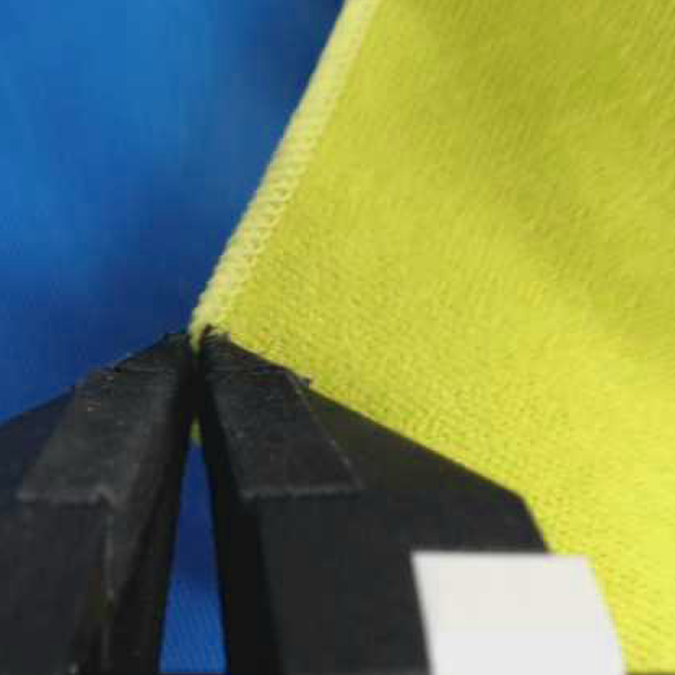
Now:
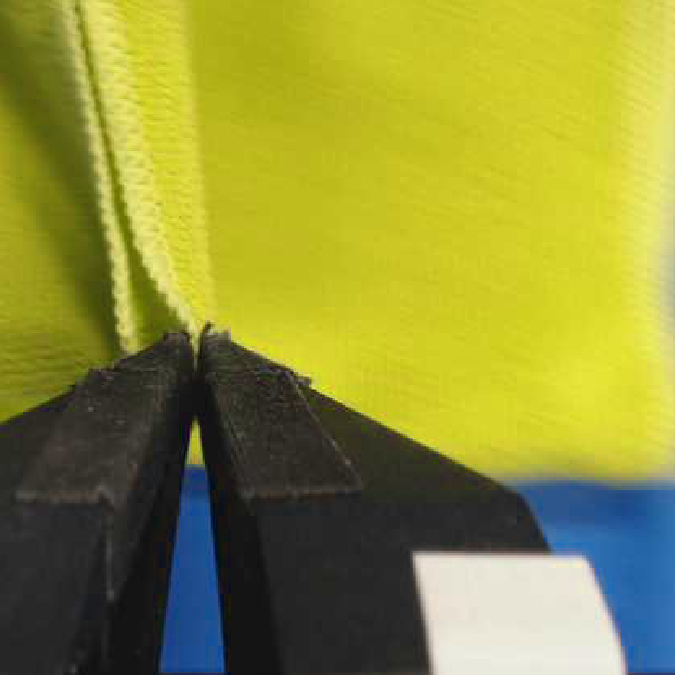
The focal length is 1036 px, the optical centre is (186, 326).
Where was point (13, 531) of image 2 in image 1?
on the gripper
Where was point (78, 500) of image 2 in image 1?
on the gripper
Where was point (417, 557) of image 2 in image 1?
on the gripper
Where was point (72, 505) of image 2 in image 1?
on the gripper
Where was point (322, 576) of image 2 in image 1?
on the gripper
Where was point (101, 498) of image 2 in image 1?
on the gripper
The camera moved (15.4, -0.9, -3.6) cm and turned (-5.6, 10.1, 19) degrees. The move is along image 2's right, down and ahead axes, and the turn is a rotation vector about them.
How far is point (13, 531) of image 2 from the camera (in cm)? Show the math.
Same point in image 1: it moves with the camera, so can't triangulate
Depth: about 8.9 cm
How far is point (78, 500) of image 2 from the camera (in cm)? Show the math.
Same point in image 1: it moves with the camera, so can't triangulate
Depth: about 9.3 cm
